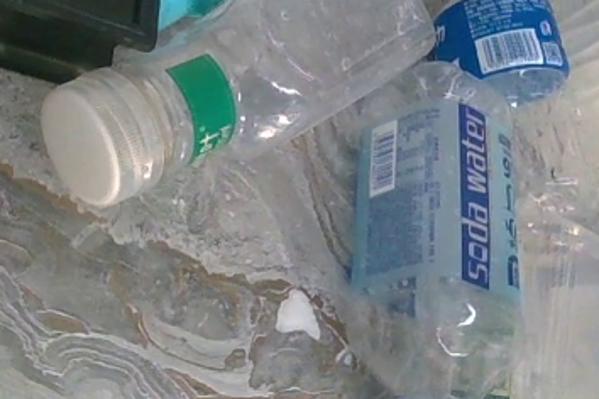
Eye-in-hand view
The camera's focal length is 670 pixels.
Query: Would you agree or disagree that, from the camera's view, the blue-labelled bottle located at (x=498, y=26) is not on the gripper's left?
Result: Agree.
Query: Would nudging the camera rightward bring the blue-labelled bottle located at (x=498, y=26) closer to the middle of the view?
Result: Yes.
